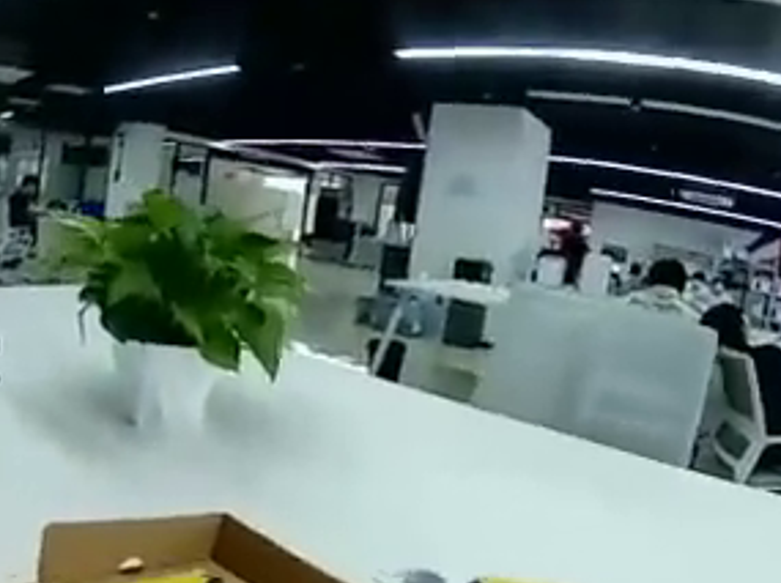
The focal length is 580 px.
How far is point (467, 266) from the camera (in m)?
5.115
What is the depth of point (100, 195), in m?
5.155
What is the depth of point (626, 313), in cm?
101.7
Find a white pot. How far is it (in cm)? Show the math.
Position in the image: (165, 390)
Opposite edges: (121, 384), (209, 390)
Size in the image = sqrt((209 - 121)**2 + (390 - 384)**2) = 88 px
Real size ~ 12.4 cm
Distance from the camera = focal length * real size / size in the image = 580 * 12.4 / 88 = 81.7 cm
